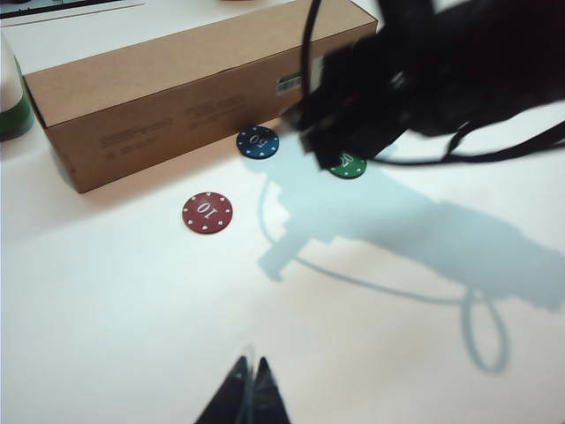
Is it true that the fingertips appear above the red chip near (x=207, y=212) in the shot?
No.

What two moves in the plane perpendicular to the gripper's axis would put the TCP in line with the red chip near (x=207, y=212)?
To center the red chip near (x=207, y=212) on the tool axis, the gripper moves 5.7 centimetres to the left and 7.1 centimetres down.

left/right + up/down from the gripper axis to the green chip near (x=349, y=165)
You'd move 5.8 centimetres to the right and 5.4 centimetres down.

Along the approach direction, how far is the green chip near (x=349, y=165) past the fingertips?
Estimated 26.2 centimetres.

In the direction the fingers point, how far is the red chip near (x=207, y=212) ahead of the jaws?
Roughly 20.7 centimetres ahead of the tips.

